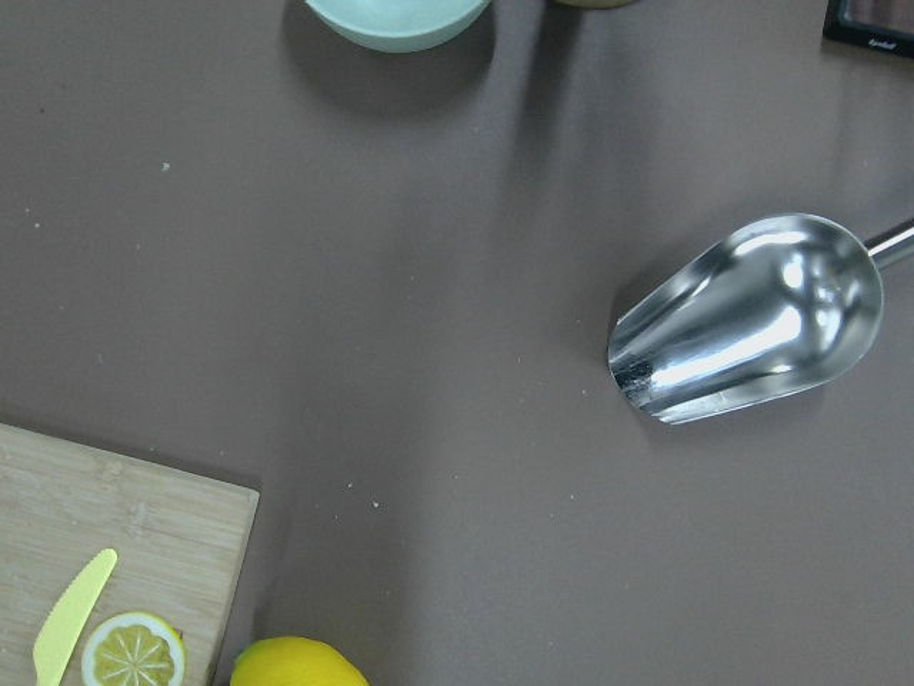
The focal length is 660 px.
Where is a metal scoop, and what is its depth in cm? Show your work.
Position in the image: (769, 315)
Opposite edges: (742, 229), (790, 394)
Apparent size = sqrt((790 - 742)^2 + (394 - 229)^2) = 172 px
Physical size ≈ 9.6 cm
Depth = focal length * physical size / apparent size = 660 * 9.6 / 172 = 36.8 cm
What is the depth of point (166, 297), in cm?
41.2
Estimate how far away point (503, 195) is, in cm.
41.2
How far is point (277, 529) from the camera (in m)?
0.399
